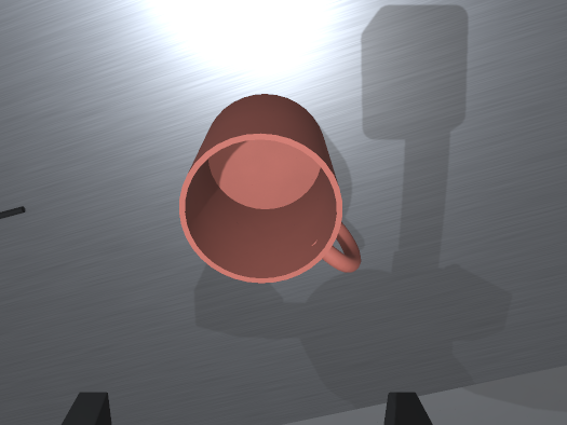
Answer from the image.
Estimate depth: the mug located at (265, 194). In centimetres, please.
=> 35.9 centimetres
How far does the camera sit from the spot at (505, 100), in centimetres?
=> 33.8 centimetres
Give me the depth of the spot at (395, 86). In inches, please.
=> 13.1 inches
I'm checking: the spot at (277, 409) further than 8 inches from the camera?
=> Yes
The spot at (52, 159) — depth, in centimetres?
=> 35.0 centimetres
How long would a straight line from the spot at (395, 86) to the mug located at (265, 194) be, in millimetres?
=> 114 millimetres
